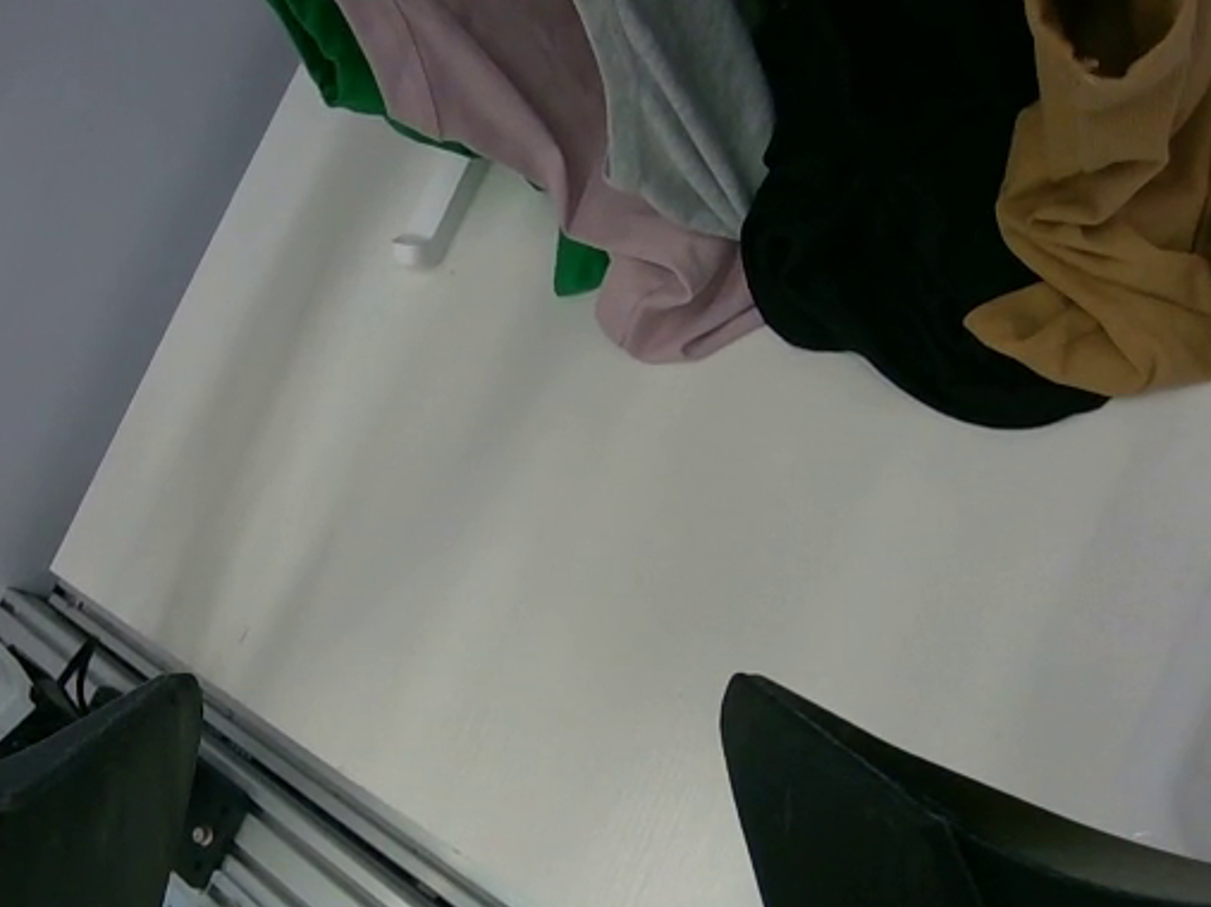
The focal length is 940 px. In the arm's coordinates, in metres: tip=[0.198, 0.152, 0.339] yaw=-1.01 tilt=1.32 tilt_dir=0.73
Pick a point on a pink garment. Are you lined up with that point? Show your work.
Pink garment: pixel (486, 68)
Spot straight below the gripper: (889, 858)
Error right in the picture: about -0.092 m
Error up in the picture: about 0.370 m
Picture right, in the arm's axes = (cos(yaw), sin(yaw)) = (cos(-1.01), sin(-1.01)) = (0.532, -0.847)
Picture up, in the arm's axes = (-sin(yaw), cos(yaw)) = (0.847, 0.532)
Move = error right * picture right + error up * picture up = -0.092 * (0.532, -0.847) + 0.370 * (0.847, 0.532) = (0.264, 0.275) m
Goal = tip + move = (0.198, 0.152) + (0.264, 0.275) = (0.462, 0.427) m
Length of the move = sqrt(0.264^2 + 0.275^2) = 0.381 m
Lined up (within 0.02 m)? 0.381 >= 0.02, so no
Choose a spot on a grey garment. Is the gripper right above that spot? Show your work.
Grey garment: pixel (686, 89)
Spot straight below the gripper: (889, 858)
Error right in the picture: about 0.000 m
Error up in the picture: about 0.309 m
Picture right, in the arm's axes = (cos(yaw), sin(yaw)) = (cos(-1.01), sin(-1.01)) = (0.532, -0.847)
Picture up, in the arm's axes = (-sin(yaw), cos(yaw)) = (0.847, 0.532)
Move = error right * picture right + error up * picture up = 0.000 * (0.532, -0.847) + 0.309 * (0.847, 0.532) = (0.262, 0.164) m
Goal = tip + move = (0.198, 0.152) + (0.262, 0.164) = (0.460, 0.316) m
Length of the move = sqrt(0.262^2 + 0.164^2) = 0.309 m
Lined up (within 0.02 m)? 0.309 >= 0.02, so no
